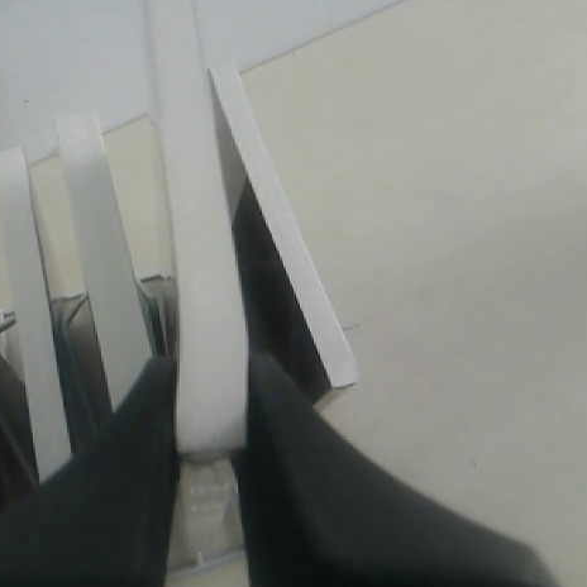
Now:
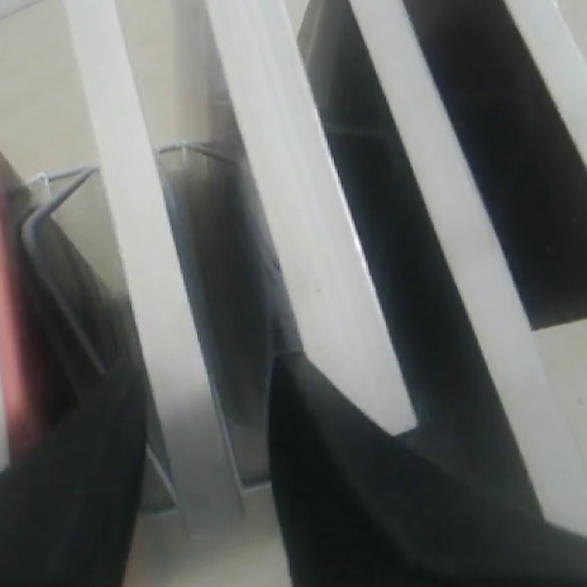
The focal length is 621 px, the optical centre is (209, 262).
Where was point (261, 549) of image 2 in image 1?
out of view
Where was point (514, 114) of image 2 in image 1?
[273, 273]
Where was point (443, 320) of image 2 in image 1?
hidden
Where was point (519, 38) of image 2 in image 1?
[267, 230]
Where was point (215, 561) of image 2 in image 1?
out of view
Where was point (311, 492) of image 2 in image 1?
on the gripper
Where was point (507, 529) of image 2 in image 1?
on the gripper
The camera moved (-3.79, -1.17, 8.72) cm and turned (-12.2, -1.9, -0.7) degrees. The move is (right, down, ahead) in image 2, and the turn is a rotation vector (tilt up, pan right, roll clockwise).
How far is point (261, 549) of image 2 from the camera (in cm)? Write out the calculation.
Same point in image 1: out of view, so can't triangulate
Estimated depth ~ 30.7 cm
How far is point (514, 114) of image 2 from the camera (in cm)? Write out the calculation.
Same point in image 1: (273, 273)
Lens distortion: small
With the camera's turn undone = (273, 273) rotated by (12.2, 1.9, 0.7) degrees = (296, 140)
Parallax in x = 296 - 514 = -218 px
Pixels from centre = 296 - 209 = 87 px
Depth = (focal length * move right - pixels from centre * move ahead) / parallax = (621 * (-3.79) - 87 * 8.72) / (-218) = (-2353.59 - 758.64) / (-218) = -3112.23 / (-218) = 14.3 cm
